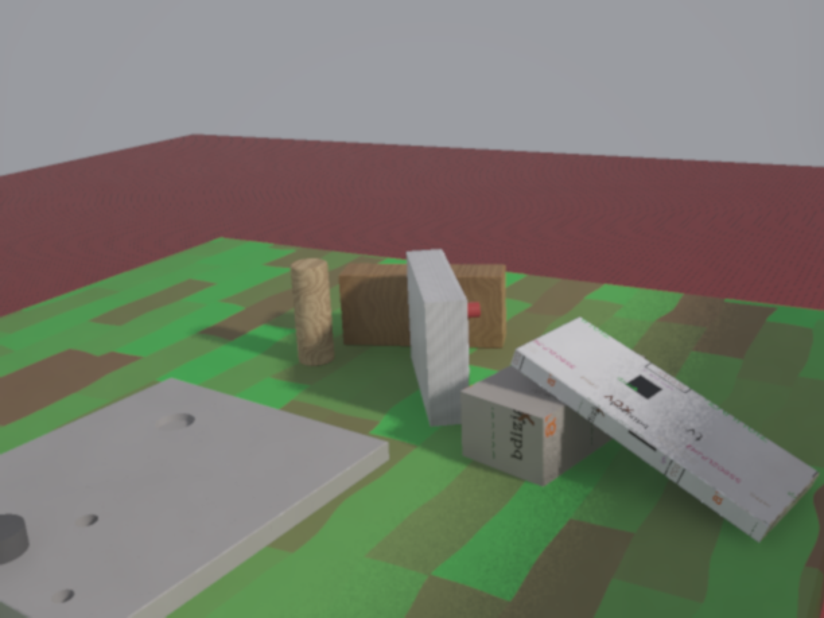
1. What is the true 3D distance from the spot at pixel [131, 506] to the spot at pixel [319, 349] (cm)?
18.7
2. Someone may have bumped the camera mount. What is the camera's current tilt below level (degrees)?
19
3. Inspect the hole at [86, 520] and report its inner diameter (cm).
1.0
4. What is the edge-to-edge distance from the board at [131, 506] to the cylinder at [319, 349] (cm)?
7.0
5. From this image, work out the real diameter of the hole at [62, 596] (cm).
0.9
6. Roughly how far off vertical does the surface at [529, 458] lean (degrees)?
0
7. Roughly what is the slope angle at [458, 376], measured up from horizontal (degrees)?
90
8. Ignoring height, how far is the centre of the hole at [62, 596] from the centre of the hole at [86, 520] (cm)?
5.3
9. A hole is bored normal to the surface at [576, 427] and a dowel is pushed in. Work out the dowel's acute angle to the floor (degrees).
0
